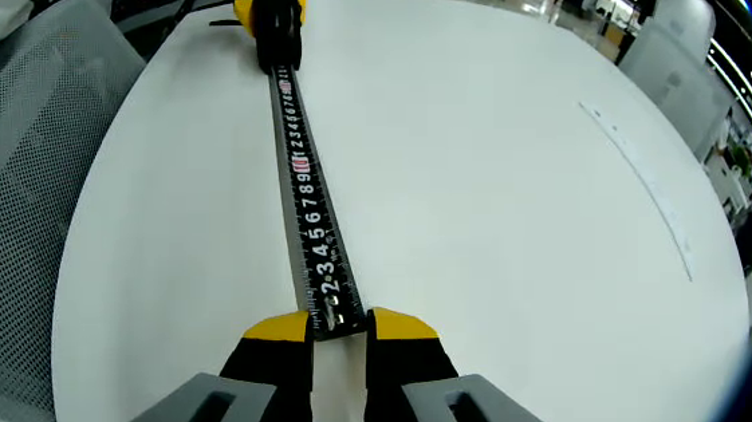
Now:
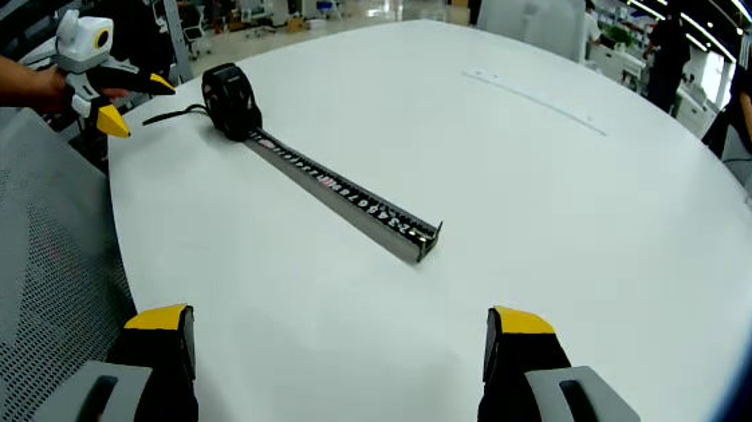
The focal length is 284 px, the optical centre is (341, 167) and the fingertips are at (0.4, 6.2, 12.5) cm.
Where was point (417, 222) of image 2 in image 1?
[351, 289]
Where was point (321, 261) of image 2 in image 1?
[221, 257]
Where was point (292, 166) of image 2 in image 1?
[284, 126]
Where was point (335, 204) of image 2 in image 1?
[287, 197]
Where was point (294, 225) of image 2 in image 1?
[230, 198]
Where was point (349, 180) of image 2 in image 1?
[323, 175]
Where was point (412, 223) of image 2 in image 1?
[345, 286]
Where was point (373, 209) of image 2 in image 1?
[317, 233]
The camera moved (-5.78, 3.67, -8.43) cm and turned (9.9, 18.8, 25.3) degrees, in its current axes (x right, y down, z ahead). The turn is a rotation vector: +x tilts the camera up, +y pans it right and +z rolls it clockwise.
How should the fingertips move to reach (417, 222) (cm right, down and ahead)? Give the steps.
Match in image 1: (351, 289)
Lens distortion: small
Without the rotation = (351, 289) rotated by (-9.9, -18.8, -25.3) degrees = (325, 356)
Shift in y = 356 − 222 = 134 px
Pixels from centre = 356 − 167 = 189 px
Depth = (focal length × move down − pixels from centre × move ahead) / shift = (284 × 3.67 − 189 × (-8.43)) / 134 = (1042.28 − (-1593.27)) / 134 = 2635.55 / 134 = 19.7 cm
Right of the camera ≈ 5.4 cm
Down from the camera ≈ 3.9 cm
Offset = (right, down, depth) − fingertips = (5.4, 3.9, 19.7) − (0.4, 6.2, 12.5) = (5.0, -2.3, 7.2) cm
Between the fingers? no
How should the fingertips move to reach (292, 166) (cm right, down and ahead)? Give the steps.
Match in image 1: (284, 126)
Lens distortion: small
Without the rotation = (284, 126) rotated by (-9.9, -18.8, -25.3) degrees = (176, 226)
Shift in x = 176 − 292 = -116 px
Pixels from centre = 176 − 341 = -165 px
Depth = (focal length × move right − pixels from centre × move ahead) / shift = (284 × (-5.78) − (-165) × (-8.43)) / (-116) = (-1641.52 − 1390.95) / (-116) = -3032.47 / (-116) = 26.1 cm
Right of the camera = (x − centre x) × depth / focal length = (292 − 341) × 26.1 / 284 = -4.5 cm
Down from the camera = (y − centre y) × depth / focal length = (166 − 167) × 26.1 / 284 = -0.1 cm
Offset = (right, down, depth) − fingertips = (-4.5, -0.1, 26.1) − (0.4, 6.2, 12.5) = (-4.9, -6.3, 13.6) cm
Between the fingers? no
